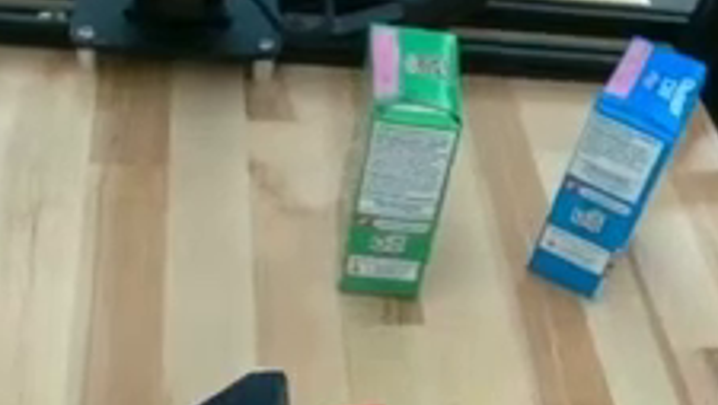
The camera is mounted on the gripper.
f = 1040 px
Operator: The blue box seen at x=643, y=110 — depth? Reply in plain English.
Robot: About 50.6 centimeters.
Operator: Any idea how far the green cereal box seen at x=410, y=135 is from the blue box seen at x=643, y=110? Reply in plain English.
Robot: 12.1 centimeters or so.
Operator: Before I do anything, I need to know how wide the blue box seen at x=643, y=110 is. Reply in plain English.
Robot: The blue box seen at x=643, y=110: about 4.3 centimeters.
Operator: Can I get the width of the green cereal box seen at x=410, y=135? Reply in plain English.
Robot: About 4.6 centimeters across.
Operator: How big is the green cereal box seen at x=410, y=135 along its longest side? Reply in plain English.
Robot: It comes to about 13.6 centimeters.
